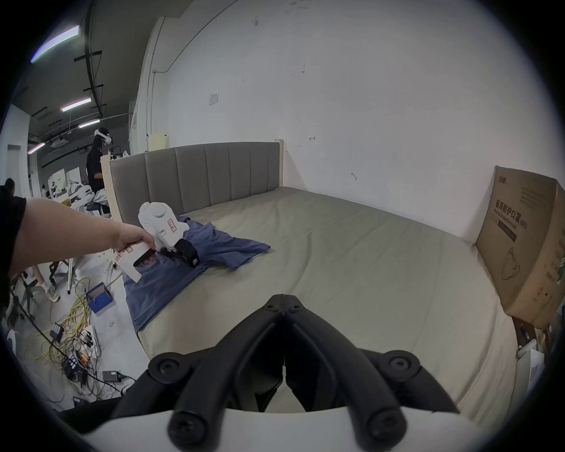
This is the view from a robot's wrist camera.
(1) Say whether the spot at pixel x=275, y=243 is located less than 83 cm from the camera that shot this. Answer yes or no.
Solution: yes
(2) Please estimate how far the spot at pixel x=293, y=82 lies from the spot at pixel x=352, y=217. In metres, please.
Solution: I'd say 1.113 m.
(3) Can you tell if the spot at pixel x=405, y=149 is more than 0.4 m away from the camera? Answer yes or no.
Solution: yes
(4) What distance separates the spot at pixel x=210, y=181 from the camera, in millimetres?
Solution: The camera is 858 mm from the spot at pixel x=210, y=181.
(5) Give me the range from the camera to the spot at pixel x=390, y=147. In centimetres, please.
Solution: Its depth is about 78.5 cm.
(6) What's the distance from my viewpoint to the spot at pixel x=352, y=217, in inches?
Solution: 31.1 in from the camera.
